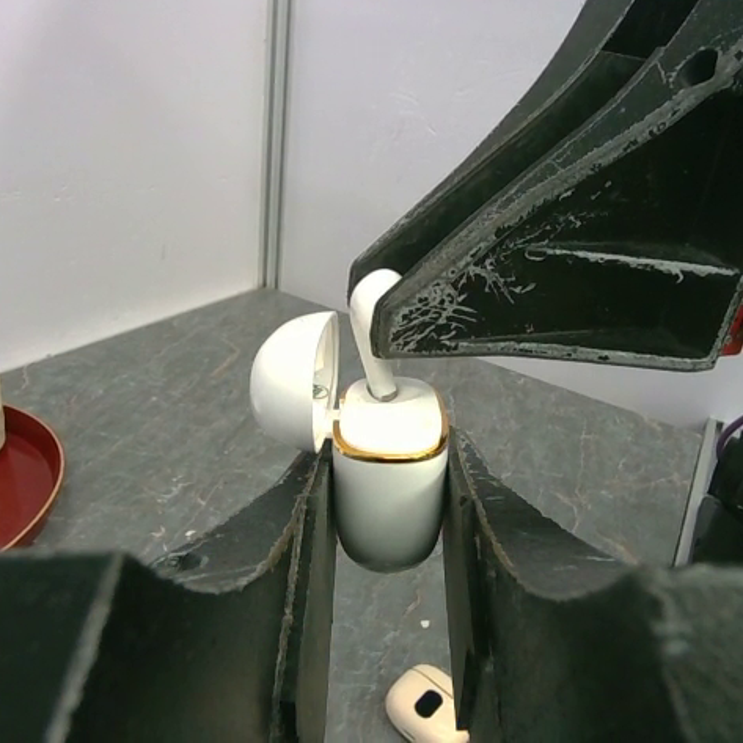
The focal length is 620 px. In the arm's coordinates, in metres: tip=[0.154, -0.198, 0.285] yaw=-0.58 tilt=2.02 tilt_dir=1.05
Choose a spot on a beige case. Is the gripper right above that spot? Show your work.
Beige case: at (431, 706)
Where the gripper would land: (393, 446)
Gap right in the image ≈ 0.048 m
Gap up in the image ≈ 0.121 m (as if seen from straight overhead; perspective puts the point's pixel below the landing spot)
Image right, in the arm's axes = (cos(yaw), sin(yaw)) = (cos(-0.58), sin(-0.58)) = (0.836, -0.548)
Image up, in the arm's axes = (-sin(yaw), cos(yaw)) = (0.548, 0.836)
Move = gap right * image right + gap up * image up = 0.048 * (0.836, -0.548) + 0.121 * (0.548, 0.836) = (0.106, 0.075) m
Target = tip + move = (0.154, -0.198) + (0.106, 0.075) = (0.260, -0.123) m
Distance to move = sqrt(0.106^2 + 0.075^2) = 0.130 m
Lined up (within 0.02 m)? 0.130 >= 0.02, so no
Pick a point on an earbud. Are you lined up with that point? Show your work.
Earbud: at (363, 325)
Where the gripper would land: (393, 446)
Gap right in the image ≈ -0.010 m
Gap up in the image ≈ -0.005 m (as if seen from straight overhead; perspective puts the point's pixel above the landing spot)
Image right, in the arm's axes = (cos(yaw), sin(yaw)) = (cos(-0.58), sin(-0.58)) = (0.836, -0.548)
Image up, in the arm's axes = (-sin(yaw), cos(yaw)) = (0.548, 0.836)
Move = gap right * image right + gap up * image up = -0.010 * (0.836, -0.548) + (-0.005) * (0.548, 0.836) = (-0.011, 0.001) m
Target = tip + move = (0.154, -0.198) + (-0.011, 0.001) = (0.143, -0.197) m
Distance to move = sqrt((-0.011)^2 + 0.001^2) = 0.011 m
Lined up (within 0.02 m)? 0.011 < 0.02, so yes
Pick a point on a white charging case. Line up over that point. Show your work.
White charging case: at (391, 500)
Where the gripper would land: (393, 446)
Gap right in the image ≈ -0.001 m
Gap up in the image ≈ -0.028 m
Image right, in the arm's axes = (cos(yaw), sin(yaw)) = (cos(-0.58), sin(-0.58)) = (0.836, -0.548)
Image up, in the arm's axes = (-sin(yaw), cos(yaw)) = (0.548, 0.836)
Move = gap right * image right + gap up * image up = -0.001 * (0.836, -0.548) + (-0.028) * (0.548, 0.836) = (-0.016, -0.023) m
Target = tip + move = (0.154, -0.198) + (-0.016, -0.023) = (0.138, -0.221) m
Distance to move = sqrt((-0.016)^2 + (-0.023)^2) = 0.028 m
Lined up already (within 0.02 m)? 0.028 >= 0.02, so no
